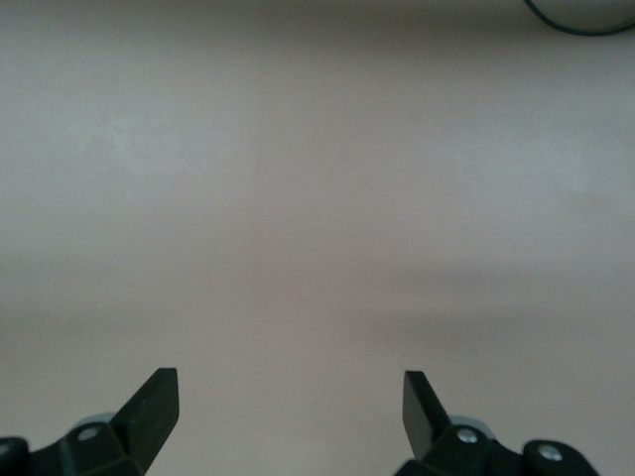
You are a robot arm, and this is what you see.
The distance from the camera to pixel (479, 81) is 0.544 m.
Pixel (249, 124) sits 0.541 m from the camera.
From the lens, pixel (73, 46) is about 0.520 m away.
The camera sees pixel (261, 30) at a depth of 0.525 m.
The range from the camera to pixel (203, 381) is 0.586 m.
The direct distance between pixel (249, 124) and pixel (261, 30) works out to 0.128 m.
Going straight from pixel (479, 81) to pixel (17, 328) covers 0.767 m.
